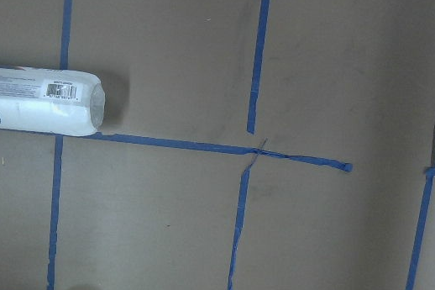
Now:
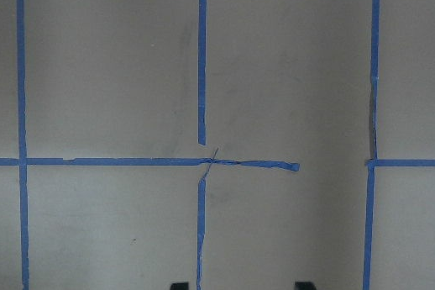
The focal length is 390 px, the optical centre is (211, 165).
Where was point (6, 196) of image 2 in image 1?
[39, 166]
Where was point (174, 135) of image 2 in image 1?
[221, 120]
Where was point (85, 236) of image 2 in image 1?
[117, 217]
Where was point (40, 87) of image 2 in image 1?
[85, 54]
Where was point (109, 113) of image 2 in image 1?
[155, 90]
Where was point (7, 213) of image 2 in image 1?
[39, 185]
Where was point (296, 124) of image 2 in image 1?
[355, 121]
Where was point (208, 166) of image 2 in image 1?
[254, 156]
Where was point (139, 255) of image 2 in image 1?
[172, 243]
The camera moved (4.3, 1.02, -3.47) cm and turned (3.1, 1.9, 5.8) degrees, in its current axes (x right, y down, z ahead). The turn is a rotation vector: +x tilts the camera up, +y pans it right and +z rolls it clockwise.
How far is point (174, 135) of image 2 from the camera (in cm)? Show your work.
In image 1: (221, 120)
Lens distortion: small
Without the rotation = (221, 120) rotated by (-3.1, -1.9, -5.8) degrees = (205, 141)
Shift in x = 205 − 174 = 31 px
Pixels from centre = 205 − 211 = -6 px
Depth = (focal length × move right − pixels from centre × move ahead) / shift = (390 × 4.3 − (-6) × (-3.47)) / 31 = (1677 − 20.82) / 31 = 1656.18 / 31 = 53.4 cm
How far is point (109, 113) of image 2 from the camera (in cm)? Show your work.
In image 1: (155, 90)
Lens distortion: small
Without the rotation = (155, 90) rotated by (-3.1, -1.9, -5.8) degrees = (136, 118)
Shift in x = 136 − 109 = 27 px
Pixels from centre = 136 − 211 = -75 px
Depth = (focal length × move right − pixels from centre × move ahead) / shift = (390 × 4.3 − (-75) × (-3.47)) / 27 = (1677 − 260.25) / 27 = 1416.75 / 27 = 52.5 cm
